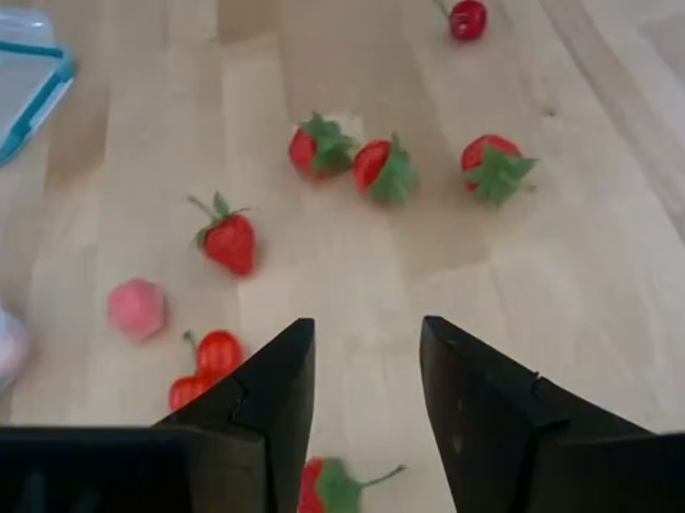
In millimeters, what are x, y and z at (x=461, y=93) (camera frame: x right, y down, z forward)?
(78, -107, 305)

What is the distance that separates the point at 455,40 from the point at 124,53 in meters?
0.268

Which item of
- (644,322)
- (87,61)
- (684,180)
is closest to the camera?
(644,322)

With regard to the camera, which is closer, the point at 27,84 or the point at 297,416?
the point at 297,416

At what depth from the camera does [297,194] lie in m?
0.289

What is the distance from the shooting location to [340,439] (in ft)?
0.724

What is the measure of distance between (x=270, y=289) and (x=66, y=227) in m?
0.158

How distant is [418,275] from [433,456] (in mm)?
91

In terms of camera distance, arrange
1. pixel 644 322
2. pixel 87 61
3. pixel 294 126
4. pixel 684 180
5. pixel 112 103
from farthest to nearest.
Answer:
pixel 87 61
pixel 112 103
pixel 294 126
pixel 684 180
pixel 644 322

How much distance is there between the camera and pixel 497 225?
259mm

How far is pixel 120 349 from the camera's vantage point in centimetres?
25.9

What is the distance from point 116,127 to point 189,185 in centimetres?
9.2

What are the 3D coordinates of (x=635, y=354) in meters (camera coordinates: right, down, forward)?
(0.137, 0.046, 0.219)

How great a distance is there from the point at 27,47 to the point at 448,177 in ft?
1.241

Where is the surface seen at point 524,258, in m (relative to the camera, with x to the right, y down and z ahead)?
(0.096, 0.001, 0.248)

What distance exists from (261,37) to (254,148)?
111 mm

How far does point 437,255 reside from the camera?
0.840ft

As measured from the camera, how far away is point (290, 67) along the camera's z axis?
341 mm

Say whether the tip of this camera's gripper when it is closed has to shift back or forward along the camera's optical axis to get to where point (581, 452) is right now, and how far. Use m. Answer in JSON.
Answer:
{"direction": "back", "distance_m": 0.059}

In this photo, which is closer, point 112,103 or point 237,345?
point 237,345

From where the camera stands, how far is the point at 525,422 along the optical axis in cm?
6.1

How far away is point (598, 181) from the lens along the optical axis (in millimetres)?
262

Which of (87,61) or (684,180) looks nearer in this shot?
(684,180)

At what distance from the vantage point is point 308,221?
0.278 metres

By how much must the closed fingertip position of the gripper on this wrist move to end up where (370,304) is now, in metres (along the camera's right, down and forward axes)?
(0.009, 0.005, 0.140)

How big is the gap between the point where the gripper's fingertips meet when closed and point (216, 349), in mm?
142

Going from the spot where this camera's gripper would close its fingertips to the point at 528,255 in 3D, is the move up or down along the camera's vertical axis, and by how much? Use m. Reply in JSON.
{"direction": "up", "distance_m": 0.021}
